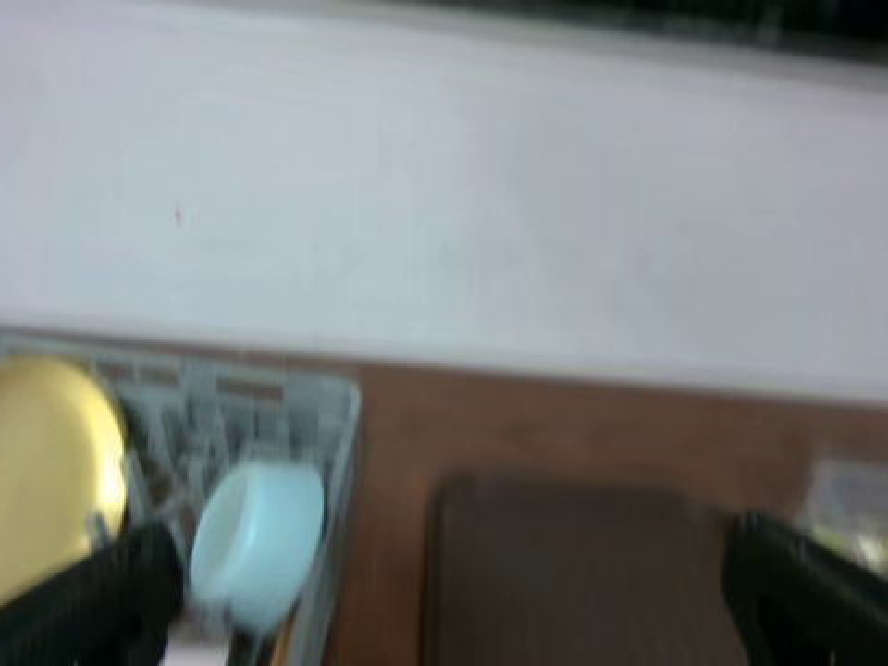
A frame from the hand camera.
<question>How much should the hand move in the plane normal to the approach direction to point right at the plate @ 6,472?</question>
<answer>29.5 cm to the left / 19.0 cm down</answer>
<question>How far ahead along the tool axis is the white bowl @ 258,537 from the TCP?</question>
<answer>around 21.4 cm</answer>
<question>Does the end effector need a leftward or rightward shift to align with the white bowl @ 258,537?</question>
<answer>left</answer>
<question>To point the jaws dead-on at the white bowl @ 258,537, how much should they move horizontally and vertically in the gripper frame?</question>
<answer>11.6 cm to the left / 21.1 cm down</answer>
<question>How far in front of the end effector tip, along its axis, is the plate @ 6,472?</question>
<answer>around 25.0 cm</answer>
